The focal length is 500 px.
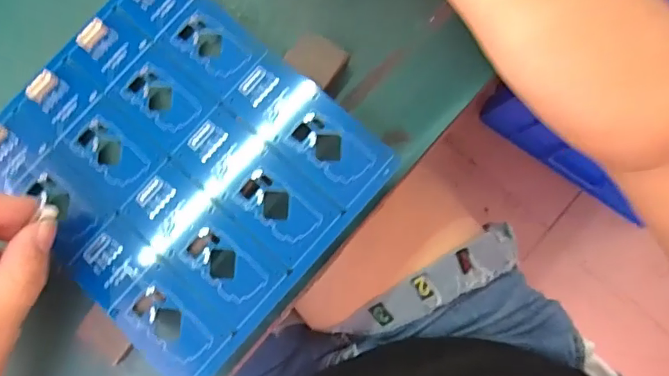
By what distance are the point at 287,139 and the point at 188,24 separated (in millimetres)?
90

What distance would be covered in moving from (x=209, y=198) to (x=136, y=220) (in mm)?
42

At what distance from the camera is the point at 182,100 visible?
0.881 ft

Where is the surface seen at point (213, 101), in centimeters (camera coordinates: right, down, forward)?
(-6.6, -4.7, 26.7)

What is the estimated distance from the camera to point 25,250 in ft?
0.720

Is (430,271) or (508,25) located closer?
(508,25)

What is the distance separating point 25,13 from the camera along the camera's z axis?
29.5cm

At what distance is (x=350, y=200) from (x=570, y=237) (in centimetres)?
102.9

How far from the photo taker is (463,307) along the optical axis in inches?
15.01

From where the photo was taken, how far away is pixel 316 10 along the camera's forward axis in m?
0.293

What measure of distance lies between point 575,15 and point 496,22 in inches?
1.41

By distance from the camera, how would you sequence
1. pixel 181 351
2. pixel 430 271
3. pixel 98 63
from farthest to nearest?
pixel 430 271 > pixel 98 63 > pixel 181 351

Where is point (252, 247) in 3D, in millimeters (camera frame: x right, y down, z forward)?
(-42, 30, 255)

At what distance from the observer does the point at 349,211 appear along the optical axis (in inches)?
10.06

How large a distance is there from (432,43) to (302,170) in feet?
0.348

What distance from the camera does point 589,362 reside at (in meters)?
0.397

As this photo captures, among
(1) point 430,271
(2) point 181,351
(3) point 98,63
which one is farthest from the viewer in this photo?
(1) point 430,271

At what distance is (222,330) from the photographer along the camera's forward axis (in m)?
0.250

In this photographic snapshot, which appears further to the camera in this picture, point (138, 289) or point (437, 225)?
point (437, 225)

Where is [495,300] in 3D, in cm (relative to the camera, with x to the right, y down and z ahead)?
(12.0, 8.4, 39.4)

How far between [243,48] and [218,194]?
8.2 centimetres

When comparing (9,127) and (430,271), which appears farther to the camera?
(430,271)

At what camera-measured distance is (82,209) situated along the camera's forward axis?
26.3cm
